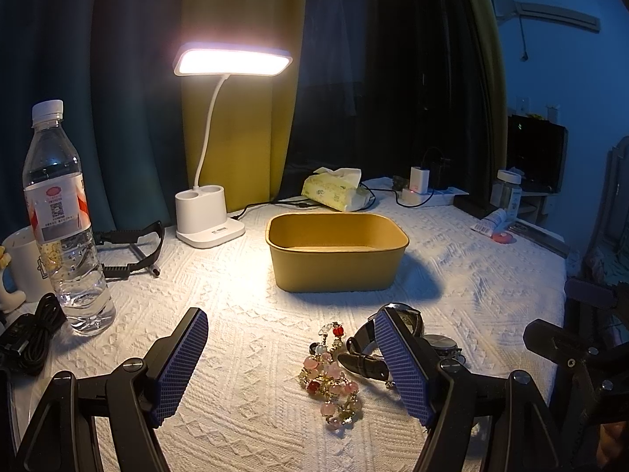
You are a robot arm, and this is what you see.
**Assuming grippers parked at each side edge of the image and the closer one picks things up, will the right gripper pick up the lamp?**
no

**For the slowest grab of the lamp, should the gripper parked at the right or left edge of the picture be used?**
right

